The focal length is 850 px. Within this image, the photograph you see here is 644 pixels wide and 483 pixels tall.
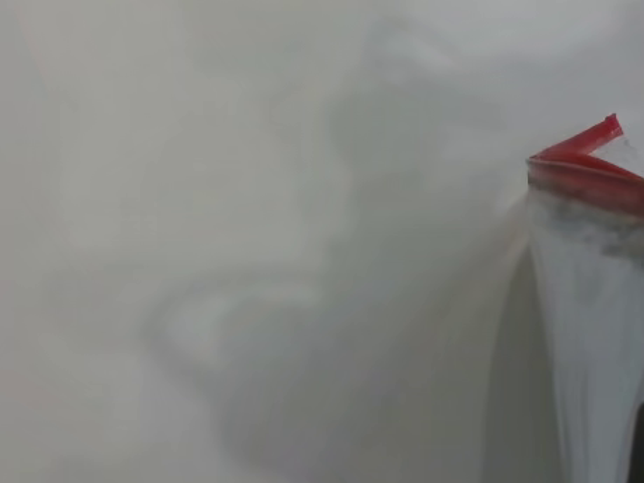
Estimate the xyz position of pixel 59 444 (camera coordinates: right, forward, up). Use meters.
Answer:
(-0.084, 0.284, -0.066)

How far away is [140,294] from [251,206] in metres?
0.061

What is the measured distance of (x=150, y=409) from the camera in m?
0.295

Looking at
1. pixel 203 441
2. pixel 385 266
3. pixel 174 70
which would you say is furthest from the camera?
pixel 174 70

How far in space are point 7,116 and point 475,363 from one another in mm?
220

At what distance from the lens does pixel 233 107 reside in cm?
39.4

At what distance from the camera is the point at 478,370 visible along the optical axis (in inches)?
12.44

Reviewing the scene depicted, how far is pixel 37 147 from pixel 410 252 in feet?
0.525

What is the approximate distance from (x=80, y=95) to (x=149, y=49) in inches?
1.71

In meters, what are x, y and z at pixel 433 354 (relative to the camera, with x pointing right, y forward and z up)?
(0.042, 0.318, -0.043)

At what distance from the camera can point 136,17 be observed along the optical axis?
1.401ft

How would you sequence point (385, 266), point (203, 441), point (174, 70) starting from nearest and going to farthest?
point (203, 441), point (385, 266), point (174, 70)

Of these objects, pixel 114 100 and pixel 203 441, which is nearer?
pixel 203 441

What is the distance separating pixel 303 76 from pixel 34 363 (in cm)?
18.6

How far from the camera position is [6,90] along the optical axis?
0.386 meters

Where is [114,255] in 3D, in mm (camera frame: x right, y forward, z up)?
(-79, 335, -5)

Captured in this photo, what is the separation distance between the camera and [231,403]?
0.298 m

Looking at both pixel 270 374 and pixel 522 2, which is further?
pixel 522 2

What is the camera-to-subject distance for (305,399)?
30.2 centimetres

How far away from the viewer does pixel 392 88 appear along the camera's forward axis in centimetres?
41.4

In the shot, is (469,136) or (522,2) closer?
(469,136)

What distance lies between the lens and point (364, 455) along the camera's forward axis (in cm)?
29.0

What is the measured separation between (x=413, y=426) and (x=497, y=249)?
9.3 centimetres
